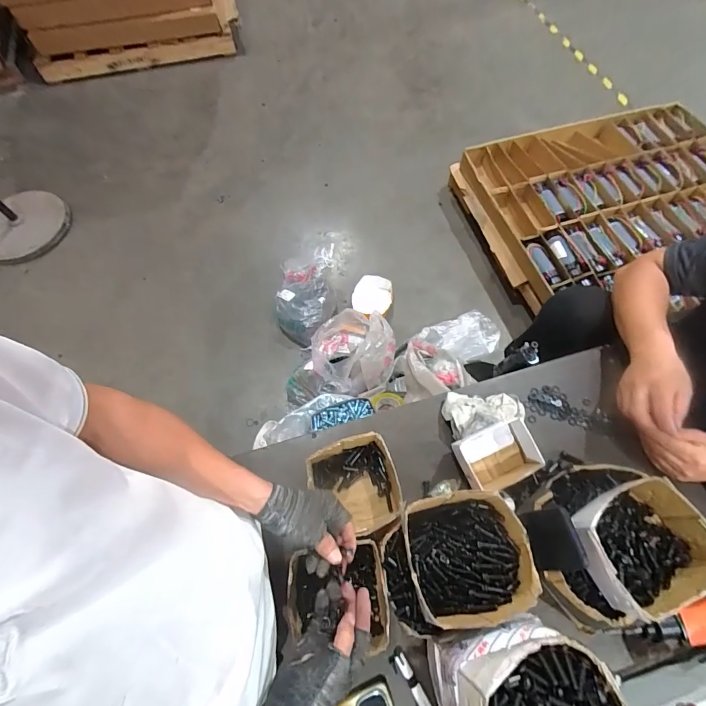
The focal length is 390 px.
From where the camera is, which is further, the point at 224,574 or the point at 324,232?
the point at 324,232

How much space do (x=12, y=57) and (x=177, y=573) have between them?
105.69 inches

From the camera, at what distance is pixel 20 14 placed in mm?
1727

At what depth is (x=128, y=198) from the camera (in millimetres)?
1809

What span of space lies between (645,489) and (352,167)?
173.7 cm

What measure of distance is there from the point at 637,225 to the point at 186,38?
2243 mm

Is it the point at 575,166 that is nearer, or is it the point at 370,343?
the point at 370,343

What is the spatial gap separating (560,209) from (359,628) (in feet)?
5.376

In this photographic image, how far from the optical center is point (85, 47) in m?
1.870

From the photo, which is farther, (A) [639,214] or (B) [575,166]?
(B) [575,166]

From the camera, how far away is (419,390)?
1.007m

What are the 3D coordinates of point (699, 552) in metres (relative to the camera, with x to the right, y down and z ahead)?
(0.481, 0.277, 0.535)

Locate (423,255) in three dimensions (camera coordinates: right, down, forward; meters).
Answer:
(0.321, -0.444, 1.758)

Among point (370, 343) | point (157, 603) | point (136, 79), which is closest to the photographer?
point (157, 603)

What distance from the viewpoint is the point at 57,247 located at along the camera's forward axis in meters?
1.639

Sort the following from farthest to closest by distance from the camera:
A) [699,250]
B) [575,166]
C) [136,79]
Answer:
[136,79]
[575,166]
[699,250]

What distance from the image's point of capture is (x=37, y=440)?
0.262 metres

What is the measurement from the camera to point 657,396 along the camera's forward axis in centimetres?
62.5

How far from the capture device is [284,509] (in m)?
0.483

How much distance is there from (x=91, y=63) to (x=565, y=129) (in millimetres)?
2319

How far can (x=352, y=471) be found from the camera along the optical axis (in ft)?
2.261

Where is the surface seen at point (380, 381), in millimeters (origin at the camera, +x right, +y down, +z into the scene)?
(94, 97, 1335)

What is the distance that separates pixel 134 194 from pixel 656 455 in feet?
7.084
